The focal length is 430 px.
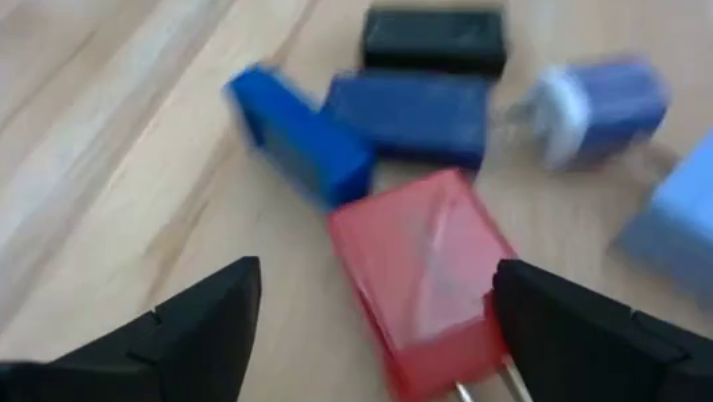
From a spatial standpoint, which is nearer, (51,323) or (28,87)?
(51,323)

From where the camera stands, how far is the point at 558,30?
203mm

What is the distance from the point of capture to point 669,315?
0.434ft

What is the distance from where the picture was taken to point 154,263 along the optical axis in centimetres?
15.2

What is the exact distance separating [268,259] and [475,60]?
0.12 metres

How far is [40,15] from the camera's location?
24.4 centimetres

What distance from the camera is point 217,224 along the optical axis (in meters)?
0.16

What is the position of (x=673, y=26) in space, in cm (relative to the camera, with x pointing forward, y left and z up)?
(19.9, -14.1, 7.8)

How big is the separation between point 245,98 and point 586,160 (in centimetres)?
12.6

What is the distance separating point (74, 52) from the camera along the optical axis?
0.22 metres

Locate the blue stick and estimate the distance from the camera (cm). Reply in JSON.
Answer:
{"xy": [298, 134], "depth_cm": 13.6}

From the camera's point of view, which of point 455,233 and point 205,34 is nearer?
point 455,233

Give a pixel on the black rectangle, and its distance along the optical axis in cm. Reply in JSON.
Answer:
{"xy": [434, 36], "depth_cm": 18.3}

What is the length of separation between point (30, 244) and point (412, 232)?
14.7cm

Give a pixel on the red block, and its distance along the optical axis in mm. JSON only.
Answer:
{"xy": [427, 278], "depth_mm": 116}

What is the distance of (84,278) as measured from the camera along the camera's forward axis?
151 mm

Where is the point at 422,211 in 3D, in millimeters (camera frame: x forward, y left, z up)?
(126, -19, -3)

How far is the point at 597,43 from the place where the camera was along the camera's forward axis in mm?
197

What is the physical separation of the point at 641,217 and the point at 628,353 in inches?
3.17

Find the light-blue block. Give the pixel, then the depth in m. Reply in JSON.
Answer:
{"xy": [700, 224], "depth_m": 0.118}

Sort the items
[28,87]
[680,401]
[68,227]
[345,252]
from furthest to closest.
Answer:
[28,87], [68,227], [345,252], [680,401]
